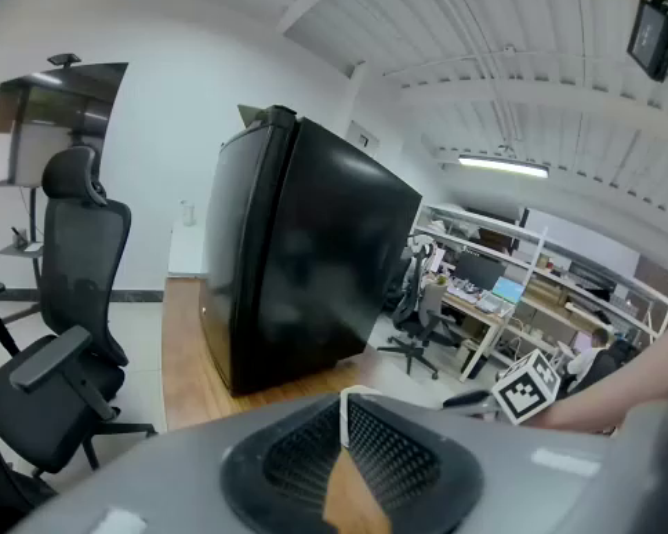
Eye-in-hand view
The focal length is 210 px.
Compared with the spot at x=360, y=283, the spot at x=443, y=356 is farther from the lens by 1.71 metres.
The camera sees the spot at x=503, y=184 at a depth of 3.06 metres.
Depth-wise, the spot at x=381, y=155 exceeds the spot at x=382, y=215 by 1.94 metres.
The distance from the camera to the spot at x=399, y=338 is 2.30 metres.
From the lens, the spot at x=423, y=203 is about 3.34 metres away.
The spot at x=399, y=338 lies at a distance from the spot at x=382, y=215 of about 2.22 metres.
